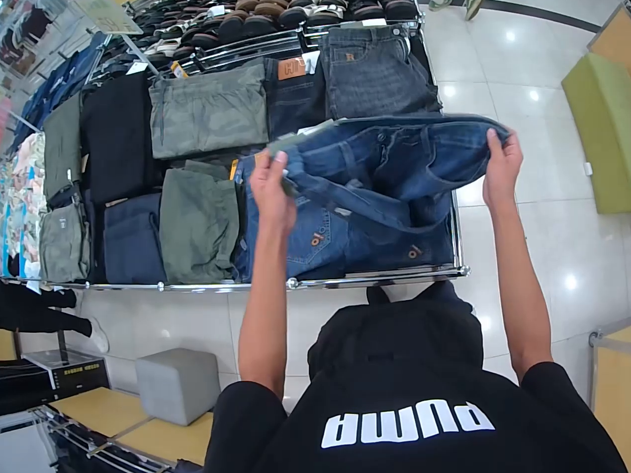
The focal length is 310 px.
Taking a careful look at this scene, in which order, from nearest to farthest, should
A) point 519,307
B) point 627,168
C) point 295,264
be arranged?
point 519,307 → point 295,264 → point 627,168

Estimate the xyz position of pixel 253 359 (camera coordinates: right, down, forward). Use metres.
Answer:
(-0.098, 0.179, 0.421)

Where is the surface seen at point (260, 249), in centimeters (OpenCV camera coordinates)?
(-8.1, 1.9, 44.2)

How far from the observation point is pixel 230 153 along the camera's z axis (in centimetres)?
83.7

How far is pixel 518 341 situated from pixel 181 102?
0.955m

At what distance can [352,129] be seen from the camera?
0.410 m

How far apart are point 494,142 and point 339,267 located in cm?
42.4

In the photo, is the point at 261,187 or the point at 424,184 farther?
the point at 424,184

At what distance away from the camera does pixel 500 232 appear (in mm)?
399

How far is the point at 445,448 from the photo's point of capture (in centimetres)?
21.6

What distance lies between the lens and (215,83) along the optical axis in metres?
0.724

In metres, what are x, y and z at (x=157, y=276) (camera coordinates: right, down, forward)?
(-0.469, 0.114, 0.802)

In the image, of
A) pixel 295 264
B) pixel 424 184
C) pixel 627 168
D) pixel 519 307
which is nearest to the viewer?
pixel 519 307

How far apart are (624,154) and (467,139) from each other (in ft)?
4.820

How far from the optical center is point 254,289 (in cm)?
44.2

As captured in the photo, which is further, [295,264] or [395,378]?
[295,264]

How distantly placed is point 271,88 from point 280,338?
664mm

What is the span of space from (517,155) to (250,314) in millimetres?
474

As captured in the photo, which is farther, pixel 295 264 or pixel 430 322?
pixel 295 264

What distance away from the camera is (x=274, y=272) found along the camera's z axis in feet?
1.451

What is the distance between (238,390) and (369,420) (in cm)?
17.9

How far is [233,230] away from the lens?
0.754 metres

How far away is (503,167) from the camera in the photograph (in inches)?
15.36
